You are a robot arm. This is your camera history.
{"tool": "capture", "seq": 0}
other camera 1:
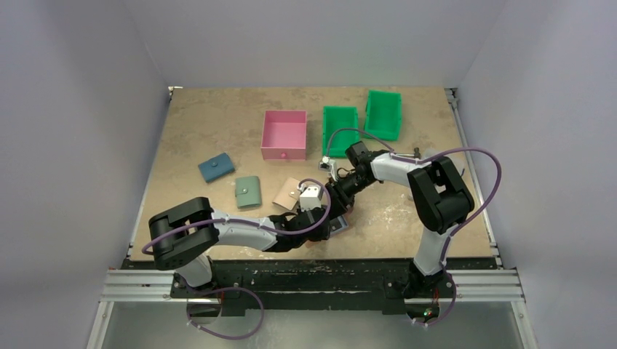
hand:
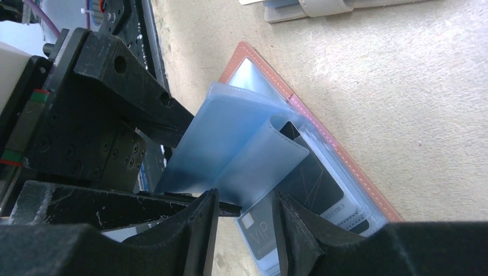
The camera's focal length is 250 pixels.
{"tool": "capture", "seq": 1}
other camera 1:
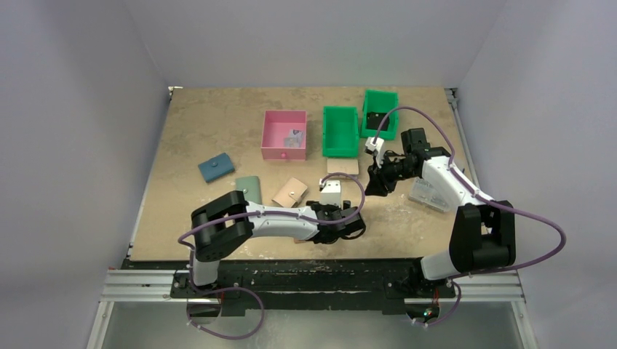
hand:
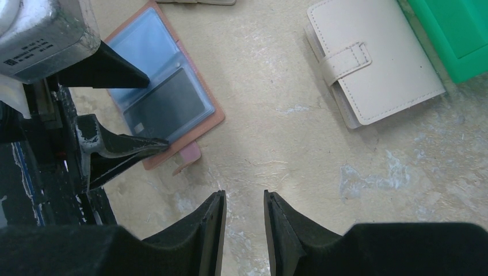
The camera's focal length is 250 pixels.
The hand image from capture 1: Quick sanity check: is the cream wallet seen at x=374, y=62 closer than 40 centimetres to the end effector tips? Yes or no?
yes

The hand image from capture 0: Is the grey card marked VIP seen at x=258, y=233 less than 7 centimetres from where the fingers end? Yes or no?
yes

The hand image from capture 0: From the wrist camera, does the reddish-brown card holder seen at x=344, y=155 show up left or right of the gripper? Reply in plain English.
Hmm, right.

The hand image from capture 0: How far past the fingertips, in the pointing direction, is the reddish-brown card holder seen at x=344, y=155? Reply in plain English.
I'd say 1.4 centimetres.

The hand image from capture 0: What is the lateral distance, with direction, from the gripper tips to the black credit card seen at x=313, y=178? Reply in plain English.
3.8 centimetres right to line up with the black credit card seen at x=313, y=178.

